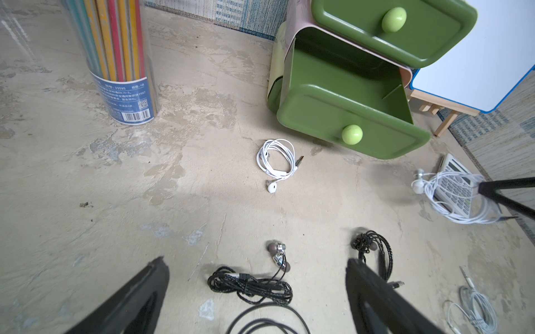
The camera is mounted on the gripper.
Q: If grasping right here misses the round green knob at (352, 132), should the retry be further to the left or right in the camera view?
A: right
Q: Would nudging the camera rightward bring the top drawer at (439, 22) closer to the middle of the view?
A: yes
